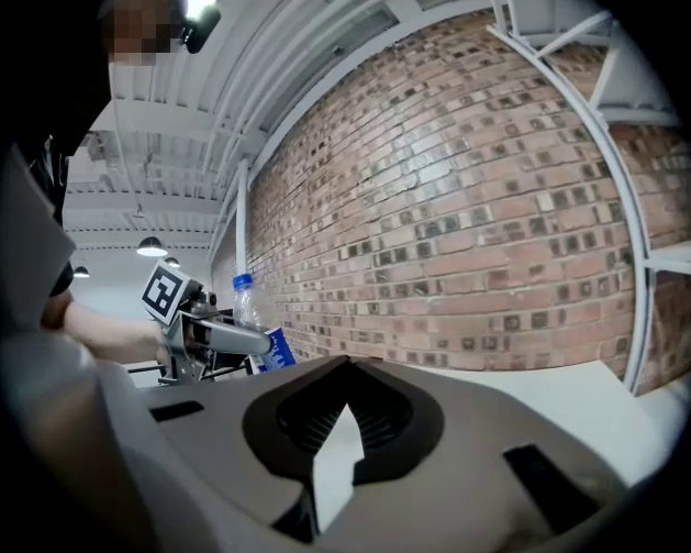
what is distance between the spot at pixel (248, 156) and the spot at pixel (254, 155)
[cm] Use a full sentence.
Between the spot at pixel (248, 156) and the spot at pixel (254, 155), the distance is 10 cm.
what is distance between the spot at pixel (243, 164) and the spot at pixel (349, 128)
[cm] Use a full sentence.
Between the spot at pixel (243, 164) and the spot at pixel (349, 128), the distance is 151 cm.
what is distance between the spot at pixel (248, 364) and the spot at pixel (356, 195)
[cm] Use a full sentence.
Between the spot at pixel (248, 364) and the spot at pixel (356, 195), the distance is 171 cm.
I'd like the distance from the camera to the spot at pixel (229, 176). [cm] Use a full sentence.
The estimated depth of the spot at pixel (229, 176) from the camera is 192 cm.
please estimate depth for the spot at pixel (248, 156)
[cm] Use a full sentence.
The spot at pixel (248, 156) has a depth from the camera of 166 cm.
What's the camera depth reading for the spot at pixel (243, 164), in cm? Use a full sentence.
The depth of the spot at pixel (243, 164) is 147 cm.
